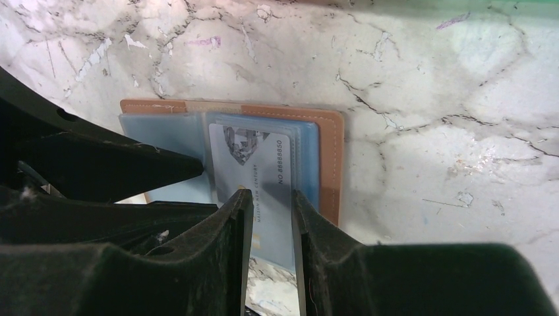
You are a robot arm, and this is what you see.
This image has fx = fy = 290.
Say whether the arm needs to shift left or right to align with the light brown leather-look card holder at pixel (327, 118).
Right.
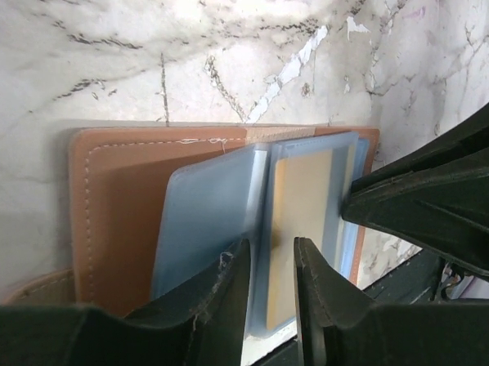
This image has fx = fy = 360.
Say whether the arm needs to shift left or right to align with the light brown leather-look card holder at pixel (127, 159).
Left.
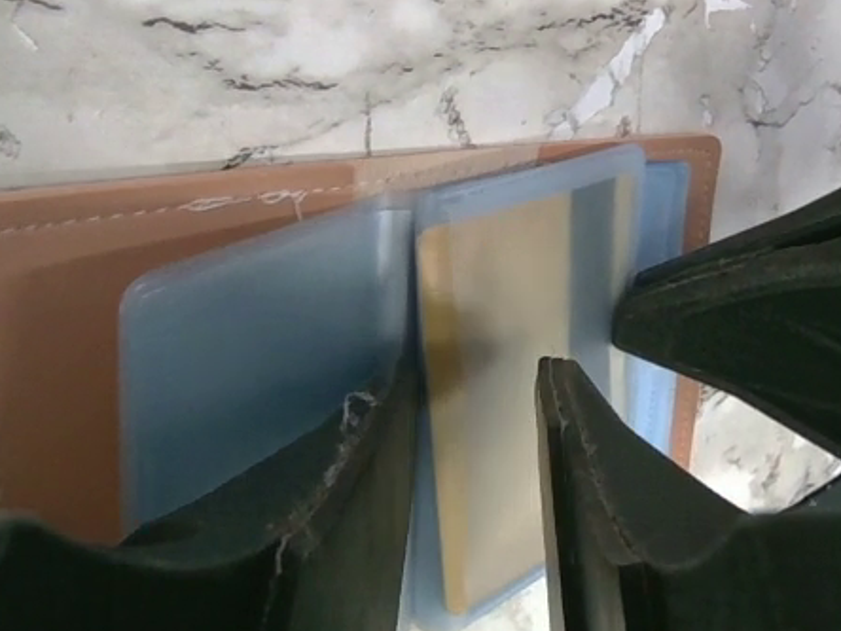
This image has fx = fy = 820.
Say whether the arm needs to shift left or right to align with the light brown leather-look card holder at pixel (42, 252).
Left.
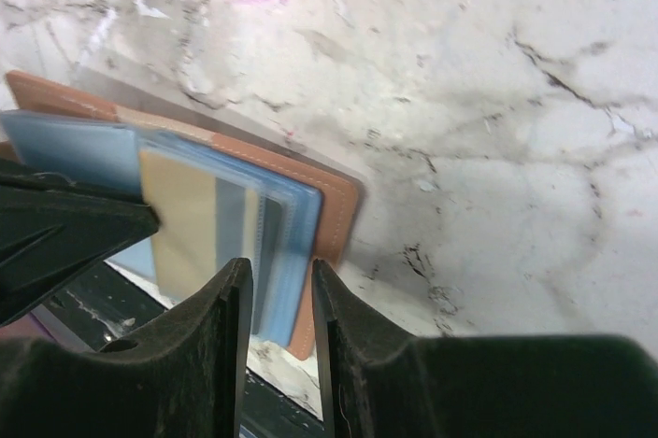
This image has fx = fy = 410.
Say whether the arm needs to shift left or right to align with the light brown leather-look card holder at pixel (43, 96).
Left.
